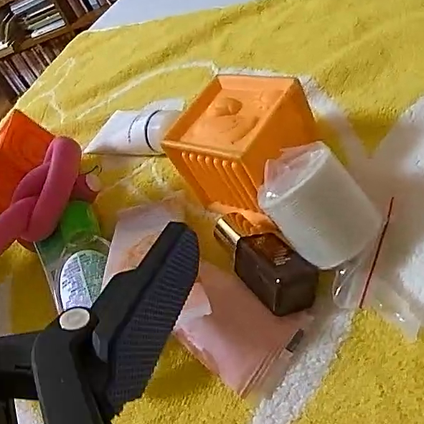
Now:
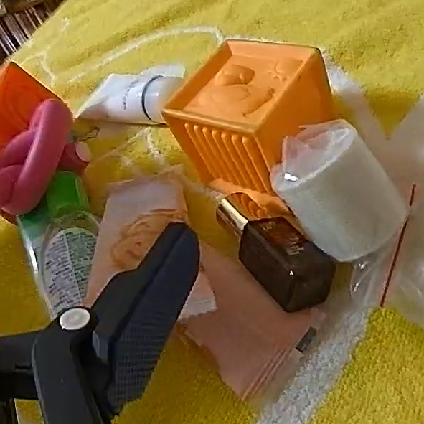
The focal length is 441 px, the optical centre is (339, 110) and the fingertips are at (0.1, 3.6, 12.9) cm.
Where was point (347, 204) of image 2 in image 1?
[323, 217]
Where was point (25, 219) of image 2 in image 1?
[42, 246]
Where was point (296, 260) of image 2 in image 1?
[283, 269]
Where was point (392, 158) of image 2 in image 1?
[373, 174]
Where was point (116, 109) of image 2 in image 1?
[122, 142]
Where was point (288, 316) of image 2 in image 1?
[278, 319]
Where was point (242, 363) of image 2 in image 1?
[237, 364]
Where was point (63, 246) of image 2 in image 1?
[77, 267]
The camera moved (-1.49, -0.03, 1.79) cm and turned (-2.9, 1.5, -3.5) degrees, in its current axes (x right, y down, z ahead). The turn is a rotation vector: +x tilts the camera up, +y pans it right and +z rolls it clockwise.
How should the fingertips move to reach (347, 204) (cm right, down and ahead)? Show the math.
Same point in image 1: (323, 217)
Lens distortion: small
Without the rotation = (323, 217) rotated by (2.9, -1.5, 3.5) degrees = (306, 192)
Parallax in x = 306 - 347 = -41 px
Pixels from centre = 306 - 339 = -33 px
Depth = (focal length * move right - pixels from centre * move ahead) / parallax = (441 * (-1.49) - (-33) * 1.79) / (-41) = (-657.09 - (-59.07)) / (-41) = -598.02 / (-41) = 14.6 cm
Right of the camera = (x - centre x) * depth / focal length = (347 - 339) * 14.6 / 441 = 0.3 cm
Down from the camera = (y - centre y) * depth / focal length = (204 - 110) * 14.6 / 441 = 3.1 cm
Offset = (right, down, depth) - fingertips = (0.3, 3.1, 14.6) - (0.1, 3.6, 12.9) = (0.2, -0.5, 1.7) cm
Between the fingers? no
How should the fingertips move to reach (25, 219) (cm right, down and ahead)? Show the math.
Same point in image 1: (42, 246)
Lens distortion: too large to triangulate
Estimated depth: about 17.5 cm
Right of the camera: about -15.8 cm
Down from the camera: about 5.5 cm
Offset = (right, down, depth) - fingertips = (-15.8, 5.5, 17.5) - (0.1, 3.6, 12.9) = (-15.9, 1.9, 4.6) cm
Between the fingers? no
